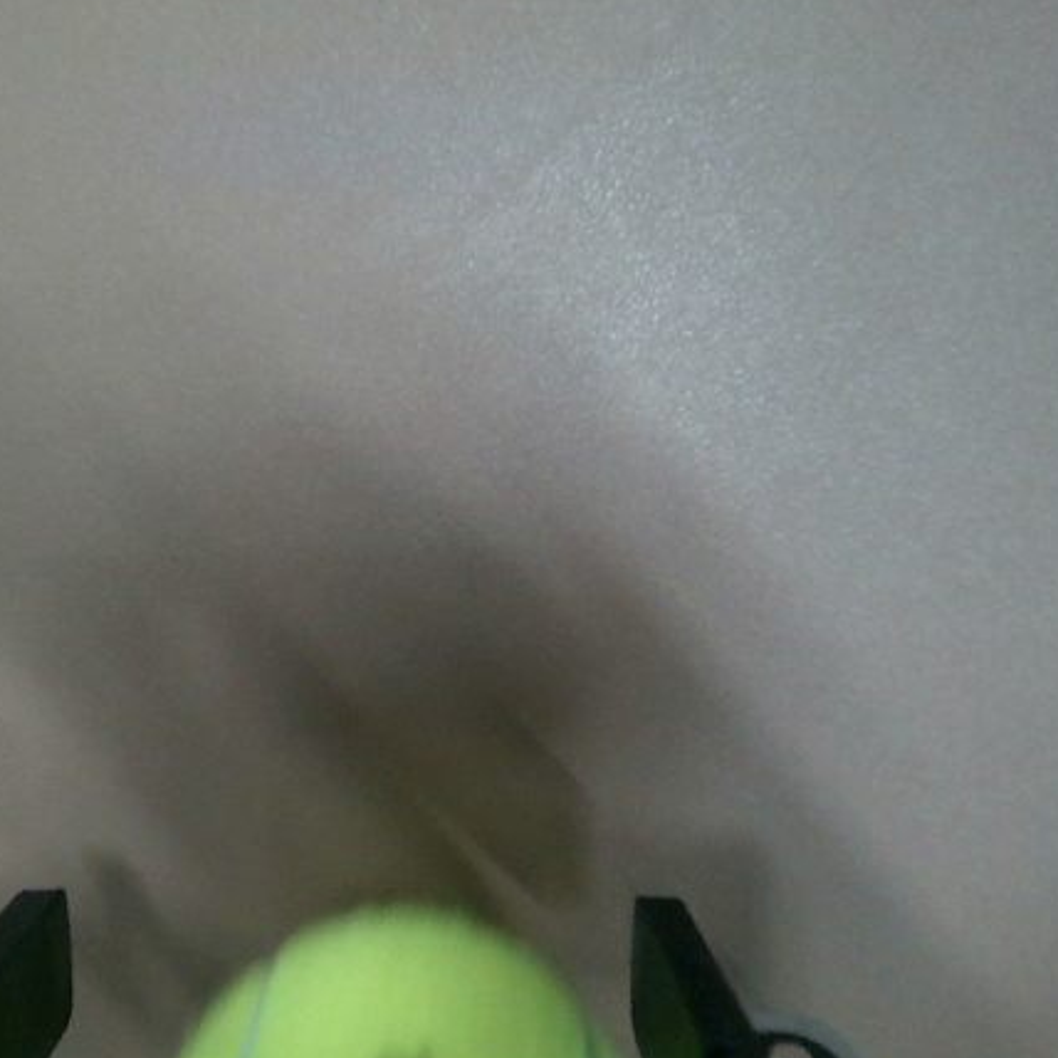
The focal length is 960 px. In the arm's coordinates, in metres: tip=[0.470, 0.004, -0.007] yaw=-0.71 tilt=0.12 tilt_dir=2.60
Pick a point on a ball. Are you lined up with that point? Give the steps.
Ball: at (394, 1051)
Going straight down, the gripper lands at: (361, 920)
Error right in the image ≈ 0.011 m
Error up in the image ≈ 0.007 m (measured parallel to the ground, though from here the point appears below the landing spot)
Image right, in the arm's axes = (cos(yaw), sin(yaw)) = (cos(-0.71), sin(-0.71)) = (0.758, -0.652)
Image up, in the arm's axes = (-sin(yaw), cos(yaw)) = (0.652, 0.758)
Move = error right × image right + error up × image up = 0.011 × (0.758, -0.652) + 0.007 × (0.652, 0.758) = (0.013, -0.002) m
Target = tip + move = (0.470, 0.004) + (0.013, -0.002) = (0.483, 0.002) m
Length of the move = √(0.013² + (-0.002)²) = 0.013 m
Lined up (within 0.02 m)? 0.013 < 0.02, so yes
